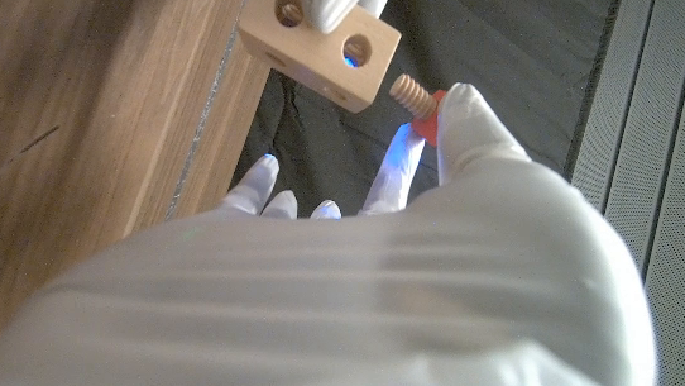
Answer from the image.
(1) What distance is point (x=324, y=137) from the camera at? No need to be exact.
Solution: Somewhere near 63 centimeters.
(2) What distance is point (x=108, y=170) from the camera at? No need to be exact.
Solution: Somewhere near 19 centimeters.
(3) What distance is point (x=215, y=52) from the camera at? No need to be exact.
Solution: Somewhere near 30 centimeters.
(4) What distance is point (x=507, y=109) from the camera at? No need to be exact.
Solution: Somewhere near 74 centimeters.
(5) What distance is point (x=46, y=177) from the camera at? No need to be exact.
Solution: Somewhere near 14 centimeters.
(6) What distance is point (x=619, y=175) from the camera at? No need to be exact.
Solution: Somewhere near 134 centimeters.
